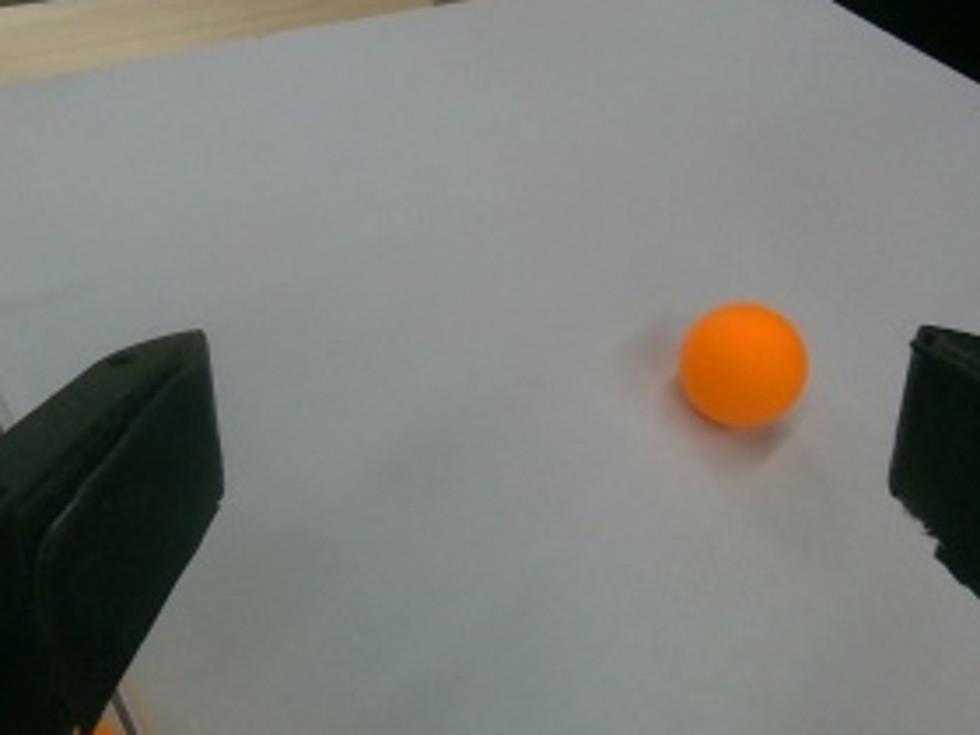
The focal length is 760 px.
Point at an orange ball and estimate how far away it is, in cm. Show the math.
Location: (743, 358)
Opposite edges: (698, 411), (787, 322)
Size in the image = sqrt((787 - 698)^2 + (411 - 322)^2) = 126 px
True size: about 3.9 cm
Depth = focal length * true size / size in the image = 760 * 3.9 / 126 = 23.5 cm
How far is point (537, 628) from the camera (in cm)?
19.7
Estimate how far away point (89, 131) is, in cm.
29.6
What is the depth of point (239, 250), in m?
0.269
